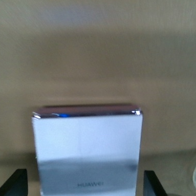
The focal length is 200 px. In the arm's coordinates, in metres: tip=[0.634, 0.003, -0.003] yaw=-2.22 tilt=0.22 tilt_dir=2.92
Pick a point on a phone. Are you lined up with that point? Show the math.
Phone: pixel (87, 156)
Spot straight below the gripper: (87, 175)
Gap right in the picture ≈ 0.000 m
Gap up in the picture ≈ 0.024 m
Picture right, in the arm's axes = (cos(yaw), sin(yaw)) = (cos(-2.22), sin(-2.22)) = (-0.605, -0.797)
Picture up, in the arm's axes = (-sin(yaw), cos(yaw)) = (0.797, -0.605)
Move = gap right × picture right + gap up × picture up = 0.000 × (-0.605, -0.797) + 0.024 × (0.797, -0.605) = (0.019, -0.015) m
Target = tip + move = (0.634, 0.003) + (0.019, -0.015) = (0.653, -0.012) m
Length of the move = √(0.019² + (-0.015)²) = 0.024 m
Lined up (within 0.02 m)? 0.024 ≥ 0.02, so no
